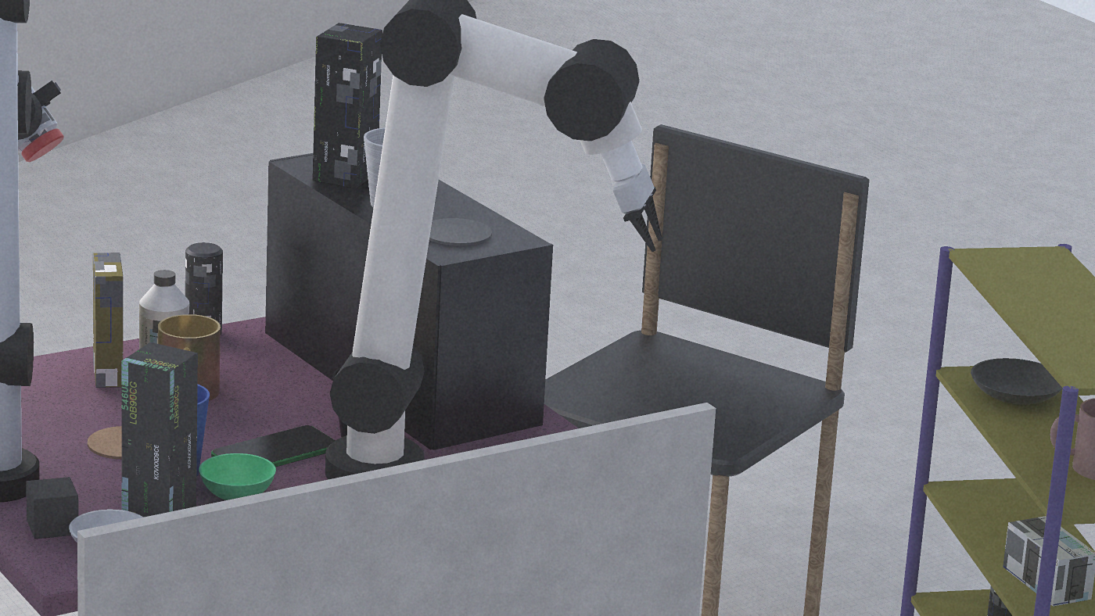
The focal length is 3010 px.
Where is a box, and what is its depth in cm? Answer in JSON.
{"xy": [345, 102], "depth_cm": 412.8}
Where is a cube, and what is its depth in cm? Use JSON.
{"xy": [51, 506], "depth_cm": 369.6}
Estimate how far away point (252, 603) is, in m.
3.54
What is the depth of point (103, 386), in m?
4.14
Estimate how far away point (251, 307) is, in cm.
667.7
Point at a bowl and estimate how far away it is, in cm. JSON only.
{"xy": [237, 474], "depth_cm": 387.9}
